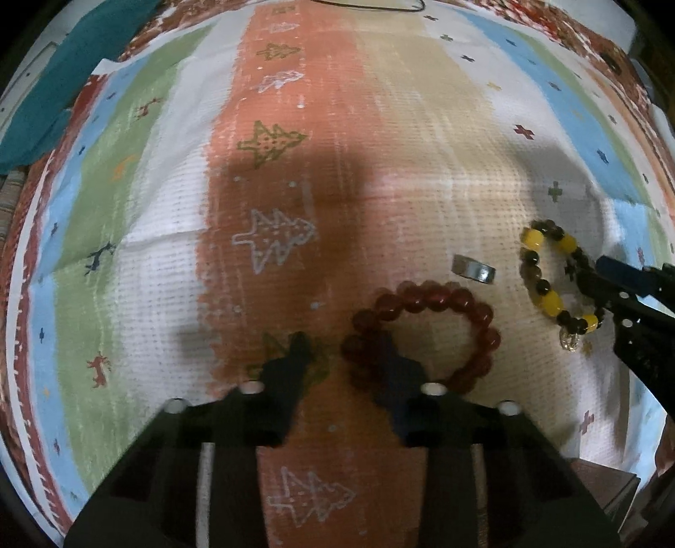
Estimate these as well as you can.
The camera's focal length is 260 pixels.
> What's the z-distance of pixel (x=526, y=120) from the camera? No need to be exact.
15 centimeters
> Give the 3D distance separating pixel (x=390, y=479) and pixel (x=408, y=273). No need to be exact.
10 centimeters
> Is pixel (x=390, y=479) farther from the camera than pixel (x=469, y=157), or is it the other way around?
Pixel (x=469, y=157)
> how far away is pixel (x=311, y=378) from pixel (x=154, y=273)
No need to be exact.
10 centimeters
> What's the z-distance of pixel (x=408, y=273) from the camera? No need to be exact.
12 centimeters
